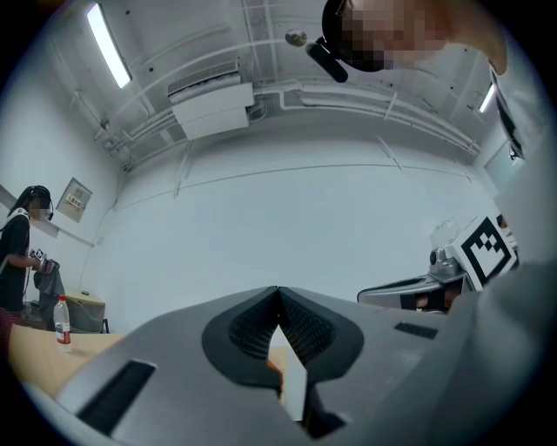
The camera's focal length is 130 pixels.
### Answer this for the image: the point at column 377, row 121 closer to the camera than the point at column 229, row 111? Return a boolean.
False

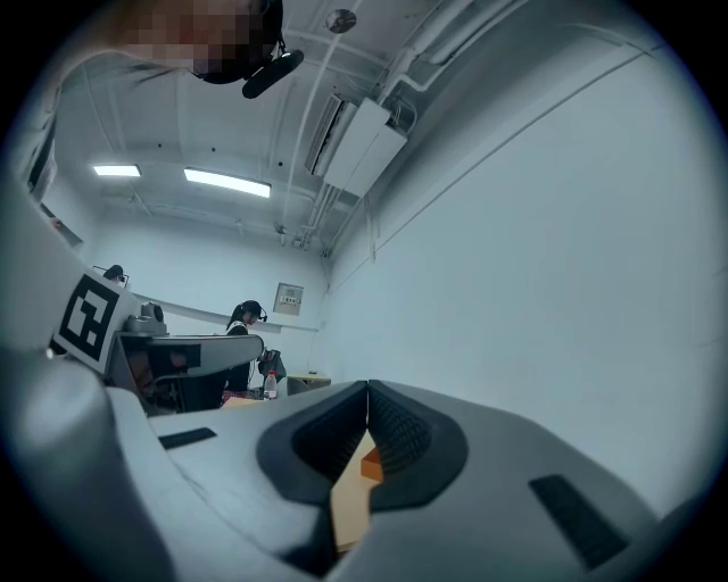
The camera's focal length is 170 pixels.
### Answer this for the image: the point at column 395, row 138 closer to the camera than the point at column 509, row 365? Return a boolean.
False

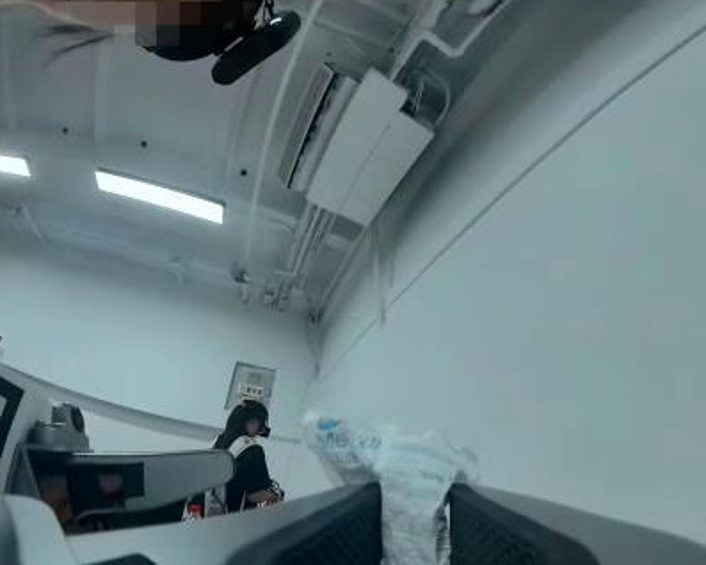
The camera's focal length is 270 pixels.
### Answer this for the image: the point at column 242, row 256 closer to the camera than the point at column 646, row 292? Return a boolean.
False

